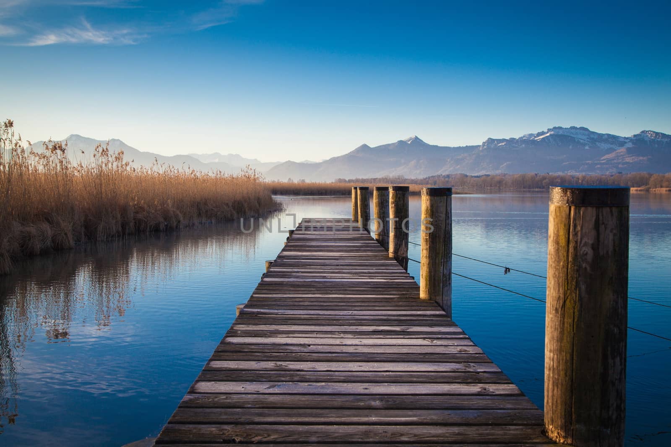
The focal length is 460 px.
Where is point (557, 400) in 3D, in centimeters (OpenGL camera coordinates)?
(82, -65, -168)

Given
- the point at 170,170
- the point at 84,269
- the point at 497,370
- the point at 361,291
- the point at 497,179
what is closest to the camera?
the point at 497,370

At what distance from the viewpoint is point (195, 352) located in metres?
4.08

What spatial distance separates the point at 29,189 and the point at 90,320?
474 cm

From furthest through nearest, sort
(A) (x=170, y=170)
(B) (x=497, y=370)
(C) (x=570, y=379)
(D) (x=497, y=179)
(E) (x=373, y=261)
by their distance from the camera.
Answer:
1. (D) (x=497, y=179)
2. (A) (x=170, y=170)
3. (E) (x=373, y=261)
4. (B) (x=497, y=370)
5. (C) (x=570, y=379)

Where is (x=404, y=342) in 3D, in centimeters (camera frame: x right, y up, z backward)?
(41, -71, -275)

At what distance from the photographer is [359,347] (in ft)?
8.66

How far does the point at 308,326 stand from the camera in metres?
3.04

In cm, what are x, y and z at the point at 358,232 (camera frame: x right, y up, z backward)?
(46, -18, -917)

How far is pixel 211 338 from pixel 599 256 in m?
3.71

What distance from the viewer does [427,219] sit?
12.1ft

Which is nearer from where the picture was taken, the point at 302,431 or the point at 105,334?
the point at 302,431

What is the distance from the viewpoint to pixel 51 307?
5238 millimetres

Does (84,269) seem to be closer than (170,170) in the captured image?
Yes

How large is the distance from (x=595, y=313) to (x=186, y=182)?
14.6 m

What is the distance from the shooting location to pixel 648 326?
5.41 m

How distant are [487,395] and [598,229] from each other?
0.91 metres

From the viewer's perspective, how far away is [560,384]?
1666mm

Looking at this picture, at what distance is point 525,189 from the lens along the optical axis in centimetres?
5384

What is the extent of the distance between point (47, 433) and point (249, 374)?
1.44 metres

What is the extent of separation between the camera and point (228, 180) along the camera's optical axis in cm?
1781

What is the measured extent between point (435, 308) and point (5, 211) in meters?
6.81

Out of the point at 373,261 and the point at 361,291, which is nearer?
the point at 361,291
